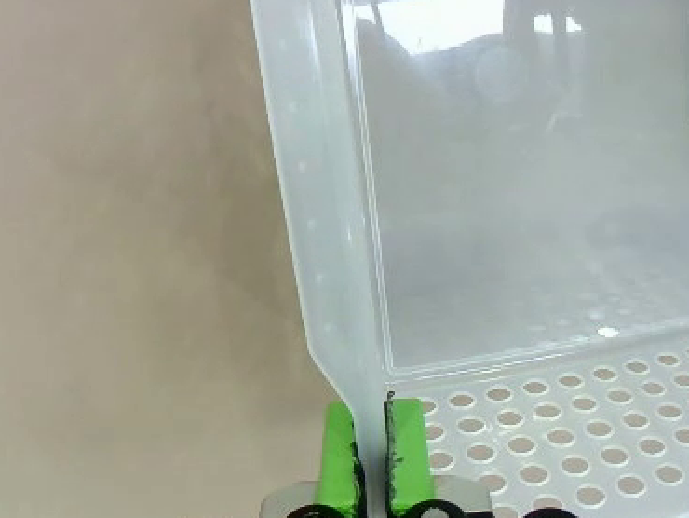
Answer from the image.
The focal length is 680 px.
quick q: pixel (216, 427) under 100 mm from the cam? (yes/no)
No
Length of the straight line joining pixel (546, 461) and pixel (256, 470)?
100 mm
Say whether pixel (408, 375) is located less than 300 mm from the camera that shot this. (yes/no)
Yes
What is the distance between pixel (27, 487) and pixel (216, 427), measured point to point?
79 mm
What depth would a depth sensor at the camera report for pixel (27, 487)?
217 mm
